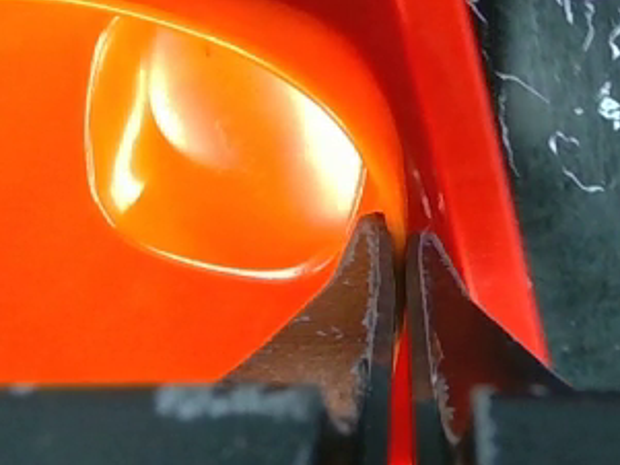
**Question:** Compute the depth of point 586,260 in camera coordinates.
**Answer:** 24.5 centimeters.

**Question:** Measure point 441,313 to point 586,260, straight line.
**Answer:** 16.1 centimeters.

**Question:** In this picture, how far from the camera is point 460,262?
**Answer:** 16.6 centimeters.

